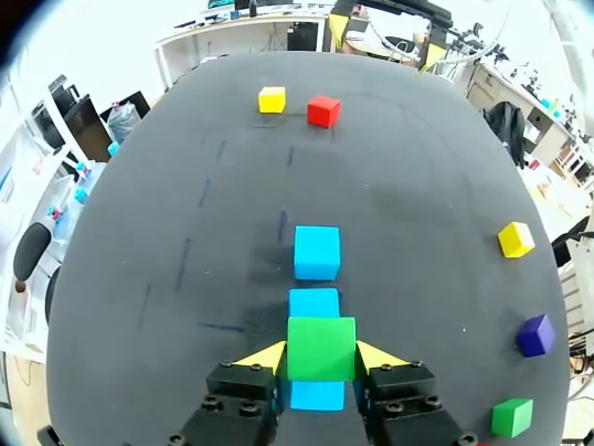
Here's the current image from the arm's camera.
For a two-finger grasp, how wide is the blue cube at x=316, y=254? I need it in mm.
31
Find the real distance, not the image one, between the yellow cube at x=515, y=237 and the green cube at x=321, y=342. I need it in mm.
232
Estimate the real-world distance between the red cube at x=324, y=108 and the blue cube at x=316, y=254. I need it in mm.
191
